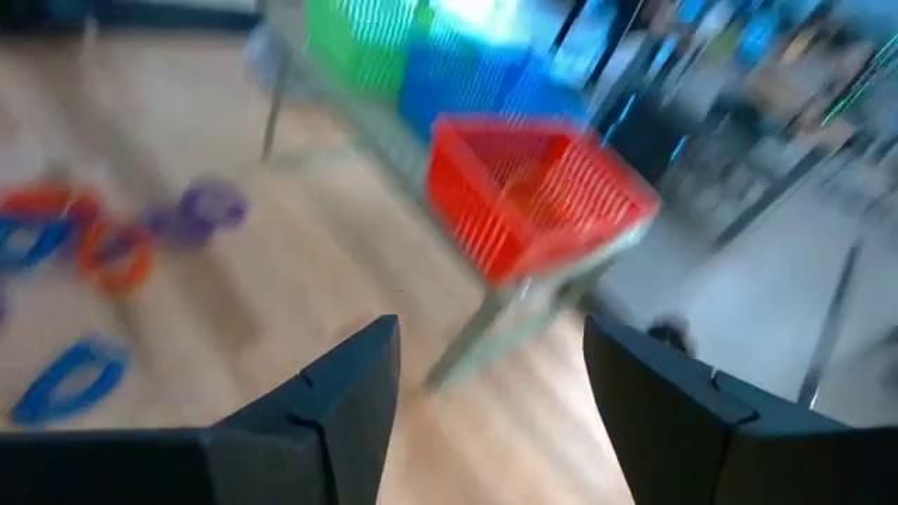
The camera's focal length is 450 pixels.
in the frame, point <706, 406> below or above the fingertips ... below
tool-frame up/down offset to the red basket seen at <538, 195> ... down by 4 centimeters
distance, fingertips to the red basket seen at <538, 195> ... 30 centimeters
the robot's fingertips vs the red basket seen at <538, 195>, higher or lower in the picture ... lower
